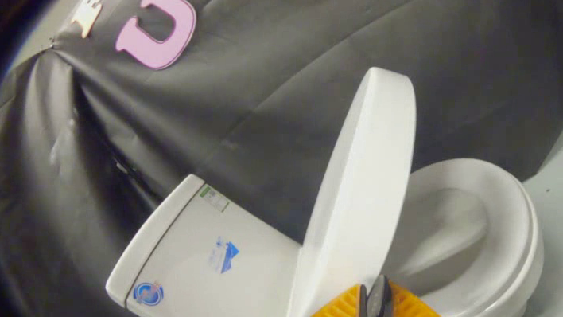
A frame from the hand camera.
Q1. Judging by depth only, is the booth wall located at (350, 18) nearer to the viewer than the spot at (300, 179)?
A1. yes

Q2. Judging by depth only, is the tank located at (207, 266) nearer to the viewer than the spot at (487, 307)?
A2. no

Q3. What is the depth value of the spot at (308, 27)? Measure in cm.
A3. 56.1 centimeters

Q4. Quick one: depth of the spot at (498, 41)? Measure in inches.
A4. 15.6 inches

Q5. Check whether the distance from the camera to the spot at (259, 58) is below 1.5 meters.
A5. yes

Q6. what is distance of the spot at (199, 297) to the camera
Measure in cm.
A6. 34.6 centimeters

